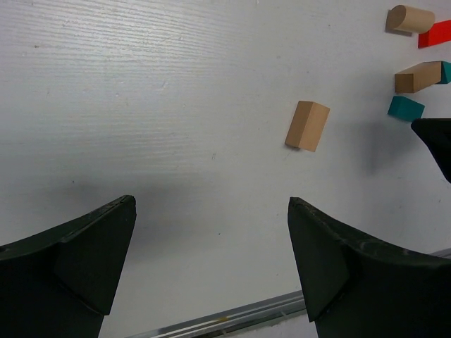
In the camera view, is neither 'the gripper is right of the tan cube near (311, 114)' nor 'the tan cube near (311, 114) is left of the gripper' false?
No

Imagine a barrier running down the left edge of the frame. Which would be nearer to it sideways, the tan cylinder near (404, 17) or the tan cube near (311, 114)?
The tan cube

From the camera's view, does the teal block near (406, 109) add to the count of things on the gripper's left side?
No

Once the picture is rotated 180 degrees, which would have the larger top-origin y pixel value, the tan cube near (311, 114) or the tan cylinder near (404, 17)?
The tan cylinder

